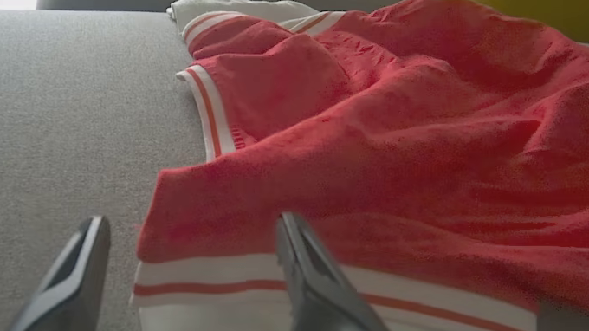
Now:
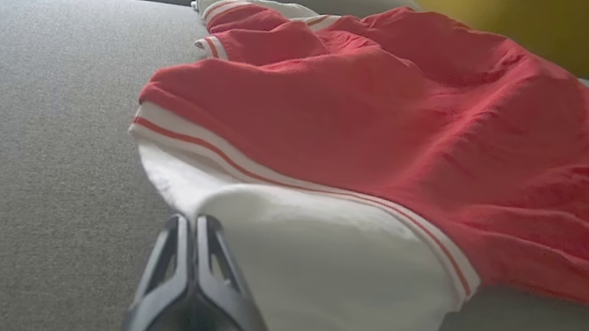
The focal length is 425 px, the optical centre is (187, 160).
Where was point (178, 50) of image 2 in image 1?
[157, 87]
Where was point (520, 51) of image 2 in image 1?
[566, 43]
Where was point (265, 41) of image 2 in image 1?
[263, 68]
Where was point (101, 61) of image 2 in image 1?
[61, 119]
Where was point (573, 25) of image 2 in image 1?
out of view
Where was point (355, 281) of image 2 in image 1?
out of view
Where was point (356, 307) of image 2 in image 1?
out of view
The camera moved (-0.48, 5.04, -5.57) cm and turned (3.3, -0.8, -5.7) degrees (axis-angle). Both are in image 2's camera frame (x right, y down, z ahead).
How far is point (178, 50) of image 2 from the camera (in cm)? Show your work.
Match in image 1: (157, 87)
Lens distortion: small
With the camera's turn undone = (157, 87) rotated by (-3.3, 0.8, 5.7) degrees = (169, 110)
Disparity in y = 110 - 50 = 60 px
Pixels from centre = 110 - 160 = -50 px
Depth = (focal length × move down - pixels from centre × move ahead) / disparity = (425 × 5.04 - (-50) × (-5.57)) / 60 = (2142 - 278.5) / 60 = 1863.5 / 60 = 31.1 cm
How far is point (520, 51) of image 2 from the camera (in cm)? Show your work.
Match in image 1: (566, 43)
Lens distortion: too large to triangulate
Depth ≈ 32.0 cm
